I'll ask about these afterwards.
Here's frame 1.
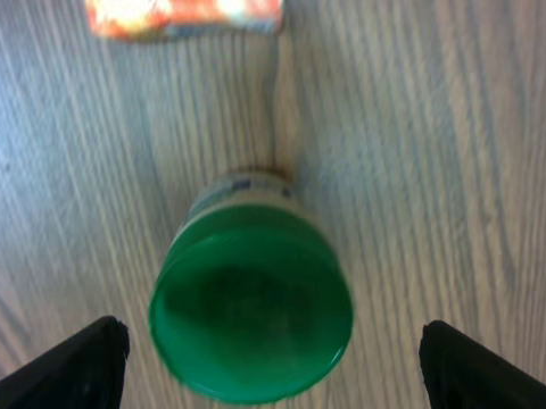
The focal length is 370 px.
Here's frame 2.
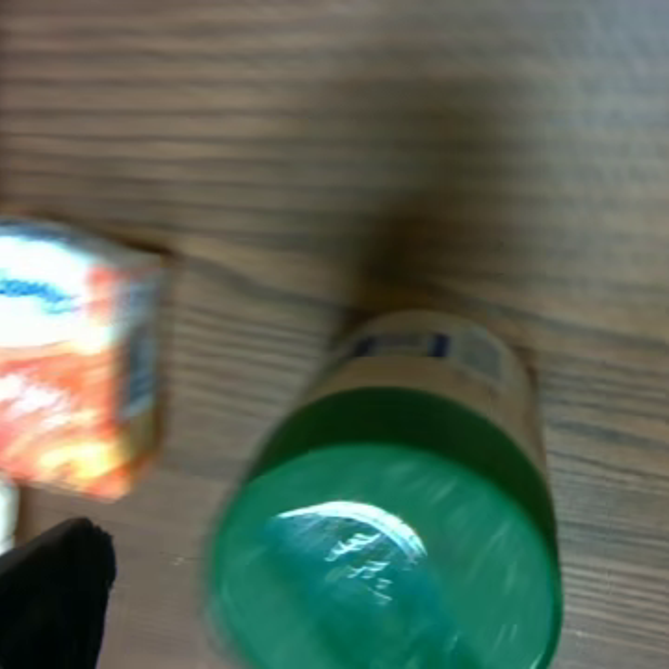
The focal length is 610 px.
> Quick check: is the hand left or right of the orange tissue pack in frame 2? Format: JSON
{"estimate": "right"}
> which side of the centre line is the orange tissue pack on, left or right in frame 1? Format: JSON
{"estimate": "left"}
